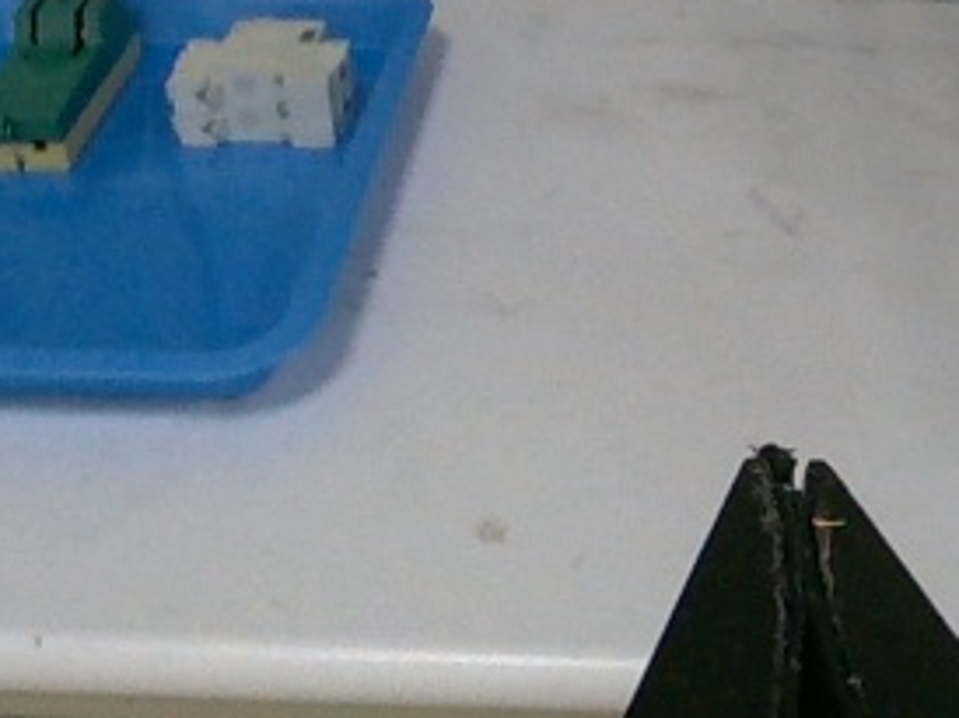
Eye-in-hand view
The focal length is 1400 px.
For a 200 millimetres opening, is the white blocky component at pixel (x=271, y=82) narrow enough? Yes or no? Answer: Yes.
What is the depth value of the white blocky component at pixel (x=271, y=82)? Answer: It's 634 millimetres away.
